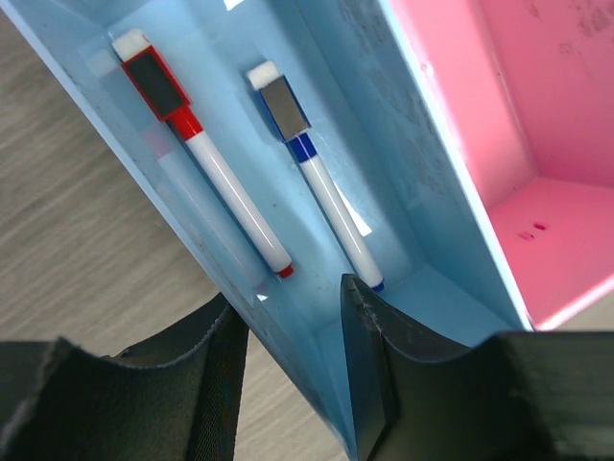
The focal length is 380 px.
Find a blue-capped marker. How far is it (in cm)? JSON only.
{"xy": [271, 85], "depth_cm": 14.4}
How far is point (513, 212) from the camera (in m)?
0.18
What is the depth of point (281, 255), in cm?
16.5
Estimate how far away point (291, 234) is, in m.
0.17
